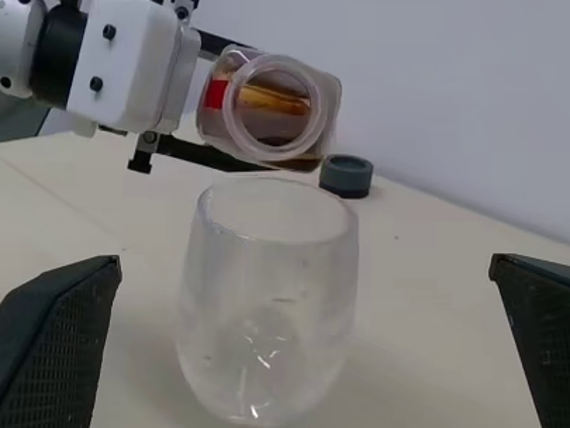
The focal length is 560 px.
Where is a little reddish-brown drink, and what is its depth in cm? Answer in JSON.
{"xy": [272, 100], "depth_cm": 21.1}
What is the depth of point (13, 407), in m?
0.061
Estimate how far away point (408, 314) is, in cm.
44.6
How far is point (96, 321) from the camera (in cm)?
9.0
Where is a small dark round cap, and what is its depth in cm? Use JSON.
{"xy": [346, 175], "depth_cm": 64.4}
